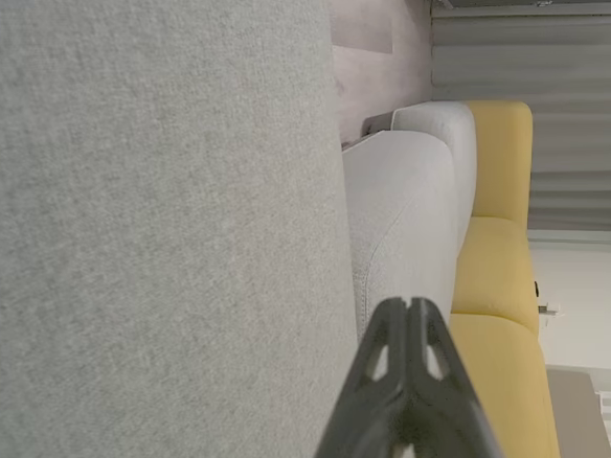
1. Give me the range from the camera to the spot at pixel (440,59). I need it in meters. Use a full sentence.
From the lens, the spot at pixel (440,59) is about 3.417 m away.
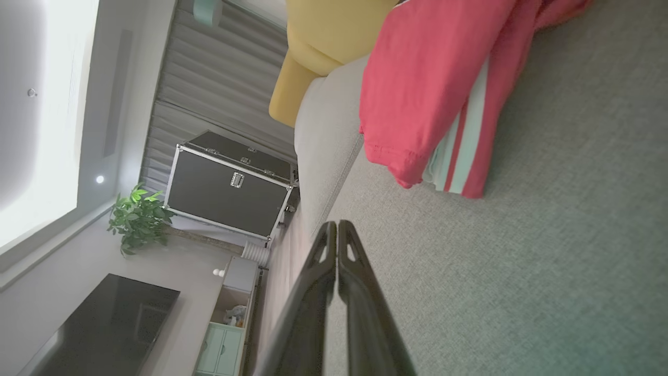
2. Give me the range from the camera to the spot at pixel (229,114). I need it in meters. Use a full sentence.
From the lens, the spot at pixel (229,114) is about 3.412 m away.
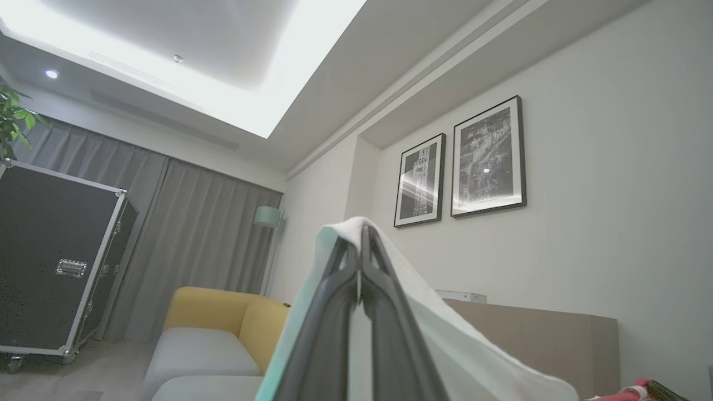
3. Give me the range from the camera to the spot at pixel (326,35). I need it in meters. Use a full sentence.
From the lens, the spot at pixel (326,35) is about 1.904 m away.
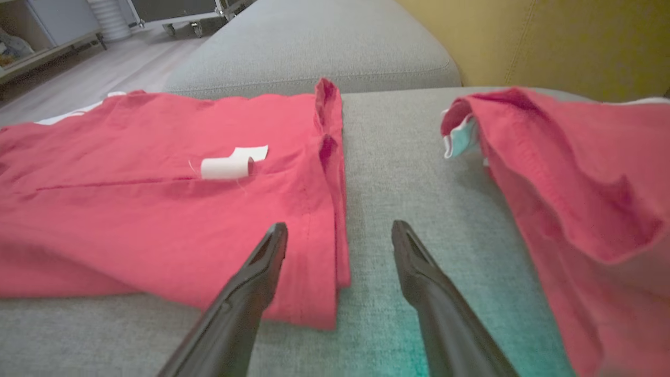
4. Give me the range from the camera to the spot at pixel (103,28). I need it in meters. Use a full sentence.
From the lens, the spot at pixel (103,28) is about 2.241 m away.
